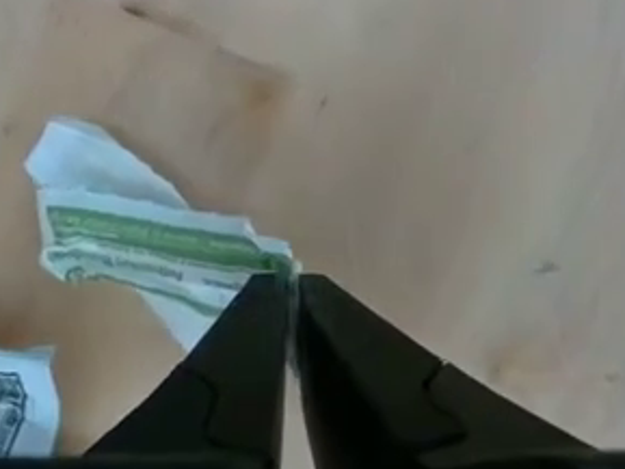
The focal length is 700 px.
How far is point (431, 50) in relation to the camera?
0.123 metres

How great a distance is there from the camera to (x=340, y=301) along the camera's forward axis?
9.7 centimetres

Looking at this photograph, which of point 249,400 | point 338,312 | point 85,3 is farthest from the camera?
point 85,3

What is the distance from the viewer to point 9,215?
12.3 cm

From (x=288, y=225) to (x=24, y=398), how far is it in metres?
0.054

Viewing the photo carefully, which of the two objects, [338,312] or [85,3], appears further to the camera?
[85,3]

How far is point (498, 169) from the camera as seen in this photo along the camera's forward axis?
126 millimetres

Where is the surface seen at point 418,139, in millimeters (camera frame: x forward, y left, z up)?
(125, -18, 17)

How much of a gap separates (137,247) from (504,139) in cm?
6.7

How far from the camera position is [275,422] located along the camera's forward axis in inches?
2.58

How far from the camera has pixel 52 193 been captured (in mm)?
122

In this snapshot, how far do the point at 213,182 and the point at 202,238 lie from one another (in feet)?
0.033

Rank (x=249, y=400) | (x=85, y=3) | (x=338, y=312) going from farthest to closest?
(x=85, y=3)
(x=338, y=312)
(x=249, y=400)

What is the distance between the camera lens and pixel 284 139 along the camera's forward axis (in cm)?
12.4

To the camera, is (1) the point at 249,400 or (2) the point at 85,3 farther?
(2) the point at 85,3

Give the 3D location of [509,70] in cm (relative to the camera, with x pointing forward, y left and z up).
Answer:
(12.4, -3.3, 2.8)

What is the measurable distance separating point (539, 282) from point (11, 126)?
0.320 feet

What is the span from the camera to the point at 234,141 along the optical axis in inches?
4.86

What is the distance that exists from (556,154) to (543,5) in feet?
0.084

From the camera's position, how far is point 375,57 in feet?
0.403

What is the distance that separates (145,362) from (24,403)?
2.2 cm

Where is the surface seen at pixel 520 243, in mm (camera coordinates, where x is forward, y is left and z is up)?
(128, -36, -1)
